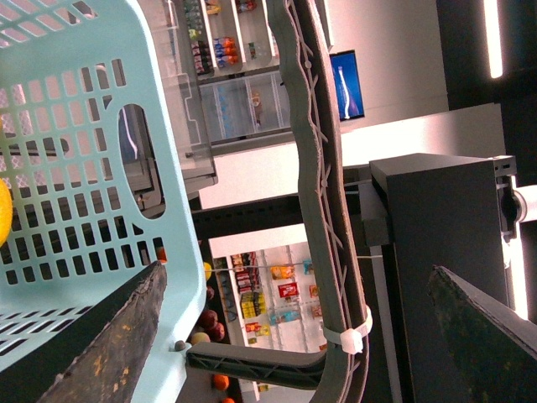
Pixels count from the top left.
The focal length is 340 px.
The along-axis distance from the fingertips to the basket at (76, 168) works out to 0.211 m.
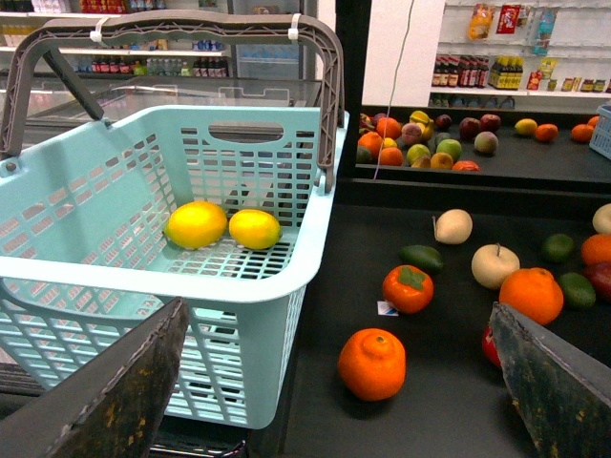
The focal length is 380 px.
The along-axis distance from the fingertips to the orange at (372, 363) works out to 0.263 m.
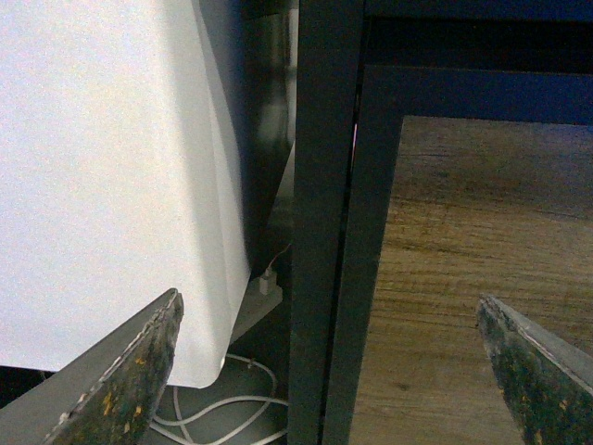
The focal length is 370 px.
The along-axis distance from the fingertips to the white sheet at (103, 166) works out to 0.122 m.
